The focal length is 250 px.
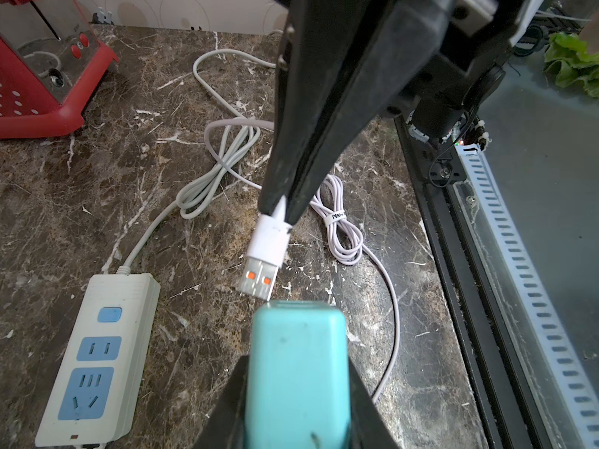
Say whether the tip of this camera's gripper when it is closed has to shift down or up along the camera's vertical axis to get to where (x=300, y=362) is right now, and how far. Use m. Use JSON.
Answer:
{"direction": "up", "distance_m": 0.018}

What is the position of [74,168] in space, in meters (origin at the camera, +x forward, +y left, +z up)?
(0.334, 0.306, 0.071)

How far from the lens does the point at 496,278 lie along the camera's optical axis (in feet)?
1.047

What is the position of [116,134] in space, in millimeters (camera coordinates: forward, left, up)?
(367, 272, 126)

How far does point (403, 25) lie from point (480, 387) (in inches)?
12.73

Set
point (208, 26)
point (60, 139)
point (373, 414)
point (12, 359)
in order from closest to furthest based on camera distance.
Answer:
point (373, 414) < point (12, 359) < point (60, 139) < point (208, 26)

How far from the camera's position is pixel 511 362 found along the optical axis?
0.914 feet

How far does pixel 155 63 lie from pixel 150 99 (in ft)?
0.305

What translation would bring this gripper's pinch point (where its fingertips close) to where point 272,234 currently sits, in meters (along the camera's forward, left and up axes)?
(0.000, 0.008, 0.047)

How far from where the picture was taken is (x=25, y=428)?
212 millimetres

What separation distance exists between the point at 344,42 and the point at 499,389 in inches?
13.43

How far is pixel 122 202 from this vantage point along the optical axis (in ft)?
1.043

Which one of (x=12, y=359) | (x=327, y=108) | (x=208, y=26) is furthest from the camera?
(x=208, y=26)

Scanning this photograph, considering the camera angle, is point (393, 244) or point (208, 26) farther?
point (208, 26)

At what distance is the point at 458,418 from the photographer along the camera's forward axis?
0.250 meters

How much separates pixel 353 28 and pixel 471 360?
32.3 centimetres

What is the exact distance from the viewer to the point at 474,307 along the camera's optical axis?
11.83 inches

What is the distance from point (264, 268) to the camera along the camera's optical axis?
9.2 centimetres

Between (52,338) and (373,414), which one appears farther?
(52,338)

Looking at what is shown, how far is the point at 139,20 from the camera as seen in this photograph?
541 mm

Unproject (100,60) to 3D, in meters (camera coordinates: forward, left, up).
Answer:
(0.382, 0.309, 0.239)

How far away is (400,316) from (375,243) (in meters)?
0.086

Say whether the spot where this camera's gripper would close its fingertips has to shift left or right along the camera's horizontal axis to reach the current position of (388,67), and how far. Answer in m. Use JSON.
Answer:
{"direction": "right", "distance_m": 0.031}

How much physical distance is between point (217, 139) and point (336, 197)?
0.202 metres

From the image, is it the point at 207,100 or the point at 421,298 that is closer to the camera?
the point at 421,298

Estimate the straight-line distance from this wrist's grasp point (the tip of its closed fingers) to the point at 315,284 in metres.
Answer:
0.201

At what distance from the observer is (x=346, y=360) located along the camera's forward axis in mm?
67
